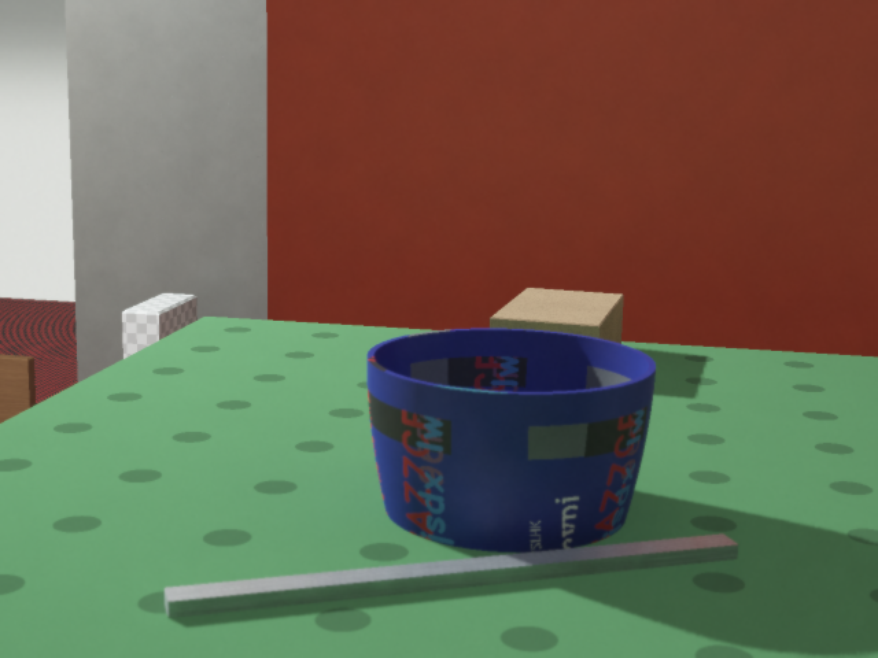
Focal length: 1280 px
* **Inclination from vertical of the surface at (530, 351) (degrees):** 3
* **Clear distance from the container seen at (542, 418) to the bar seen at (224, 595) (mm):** 11
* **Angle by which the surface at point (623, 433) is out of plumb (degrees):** 5
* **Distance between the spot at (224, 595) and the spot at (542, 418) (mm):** 124
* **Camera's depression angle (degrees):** 12
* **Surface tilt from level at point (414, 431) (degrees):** 85
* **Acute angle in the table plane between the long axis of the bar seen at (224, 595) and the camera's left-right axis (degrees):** 17
